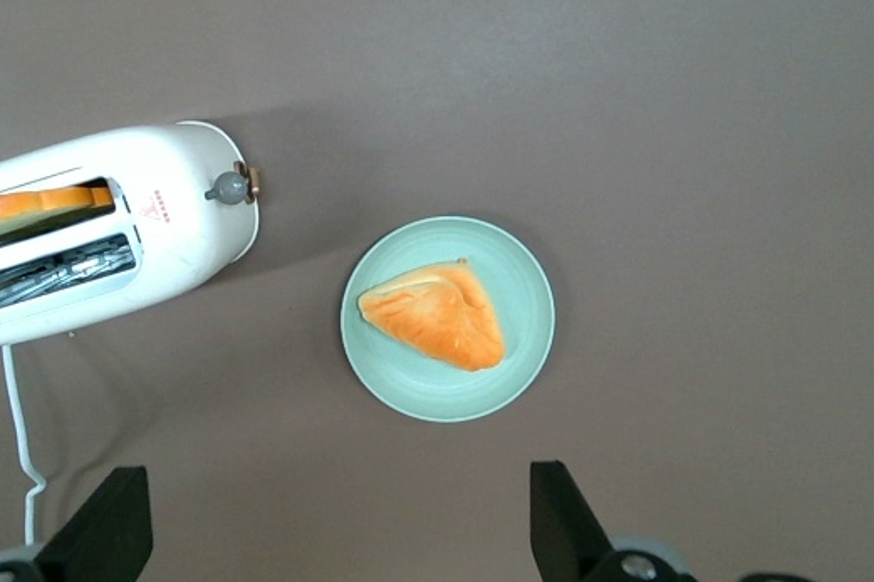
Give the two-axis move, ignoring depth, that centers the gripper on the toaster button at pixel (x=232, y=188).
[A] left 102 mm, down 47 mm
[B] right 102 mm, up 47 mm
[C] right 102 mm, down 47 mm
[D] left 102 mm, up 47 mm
[D]
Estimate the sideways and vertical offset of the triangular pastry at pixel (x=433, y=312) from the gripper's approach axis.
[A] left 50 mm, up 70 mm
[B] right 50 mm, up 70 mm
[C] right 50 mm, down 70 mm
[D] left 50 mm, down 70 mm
[C]
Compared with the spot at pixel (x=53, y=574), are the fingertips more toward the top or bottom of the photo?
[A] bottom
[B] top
[B]
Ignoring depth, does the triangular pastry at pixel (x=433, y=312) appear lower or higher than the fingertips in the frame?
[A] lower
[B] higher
[B]
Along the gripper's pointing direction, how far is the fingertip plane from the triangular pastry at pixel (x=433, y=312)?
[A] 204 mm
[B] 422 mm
[B]
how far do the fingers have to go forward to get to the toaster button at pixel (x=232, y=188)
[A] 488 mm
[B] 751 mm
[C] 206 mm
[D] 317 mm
[D]
